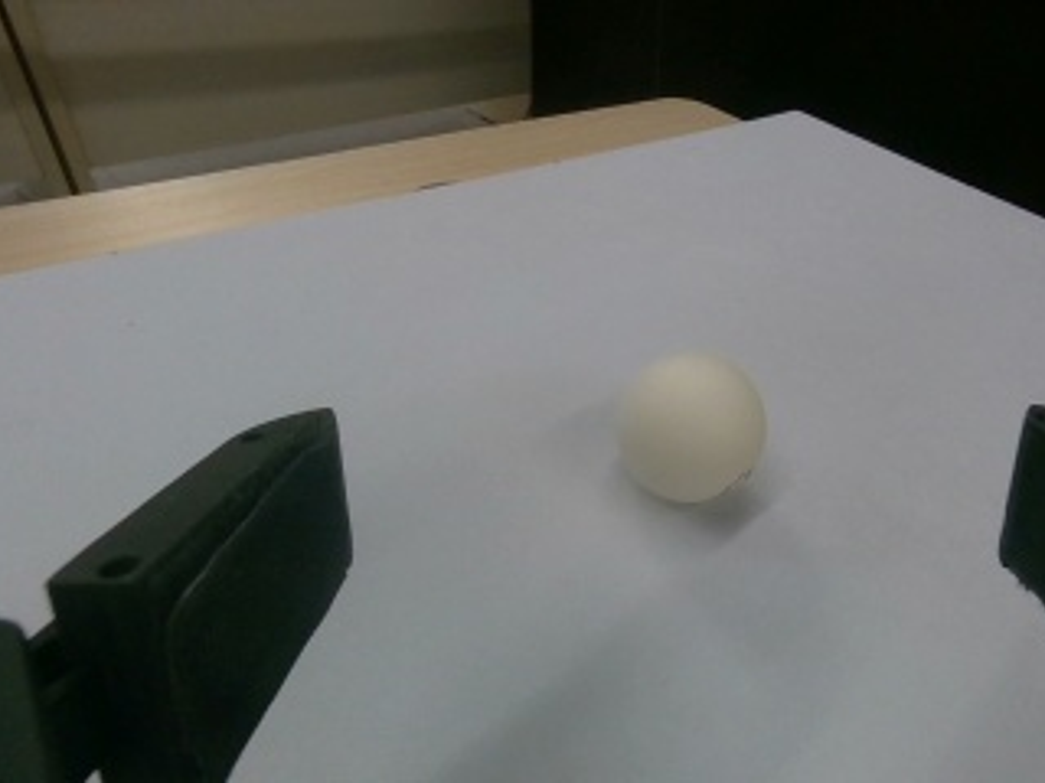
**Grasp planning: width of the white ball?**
1.5in.

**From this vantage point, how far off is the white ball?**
6.8in.

